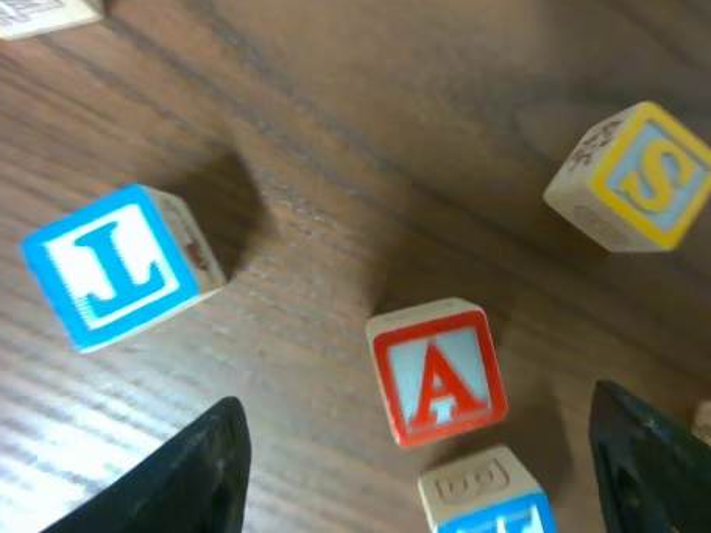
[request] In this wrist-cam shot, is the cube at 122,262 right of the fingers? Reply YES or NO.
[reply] NO
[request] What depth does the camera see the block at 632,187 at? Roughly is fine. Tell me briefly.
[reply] The distance between the lens and the block at 632,187 is 5 inches.
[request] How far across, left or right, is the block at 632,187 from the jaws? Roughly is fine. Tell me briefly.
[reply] The TCP must translate sideways to align with the block at 632,187, by 2 inches right.
